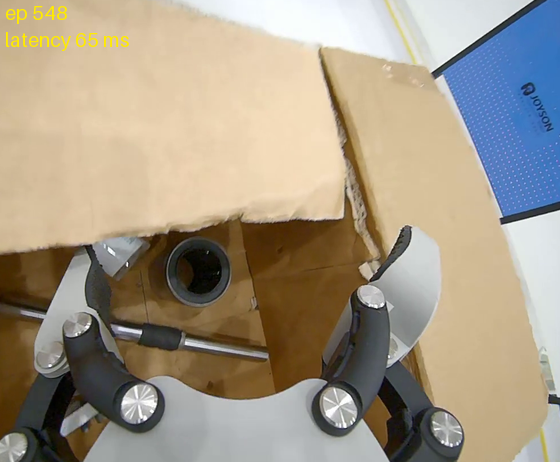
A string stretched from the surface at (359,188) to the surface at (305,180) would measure 4.3 cm.
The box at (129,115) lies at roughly 11.3 cm from the camera.
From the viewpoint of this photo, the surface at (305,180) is 15.9 cm away.
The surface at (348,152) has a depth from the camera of 18.4 cm.
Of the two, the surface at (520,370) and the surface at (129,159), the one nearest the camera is the surface at (129,159).
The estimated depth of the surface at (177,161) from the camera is 12.1 cm.
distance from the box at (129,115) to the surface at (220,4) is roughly 167.7 cm
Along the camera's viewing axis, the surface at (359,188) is 18.1 cm out.
